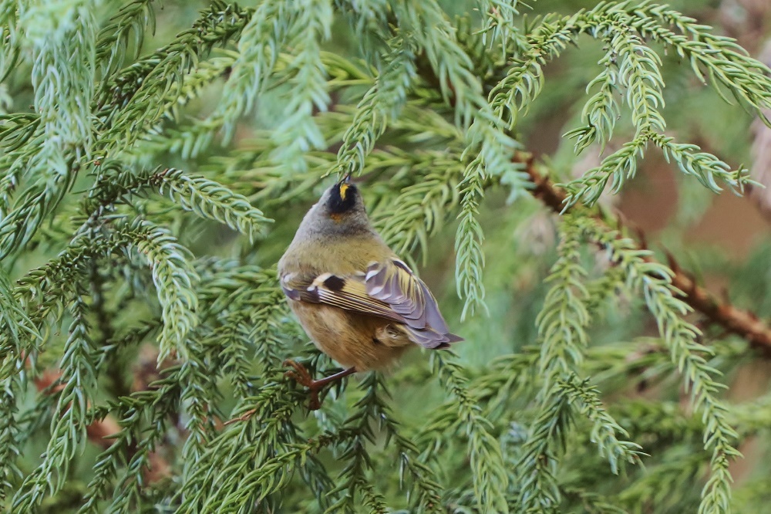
**Question:** Depth reading at the small bird at (355, 290)?
**Answer:** about 14.4 inches

**Question:** Would a 0.7 inches slot accommodate the small bird at (355, 290) widthwise? Write 1 for yes and 0 for no.
**Answer:** 0

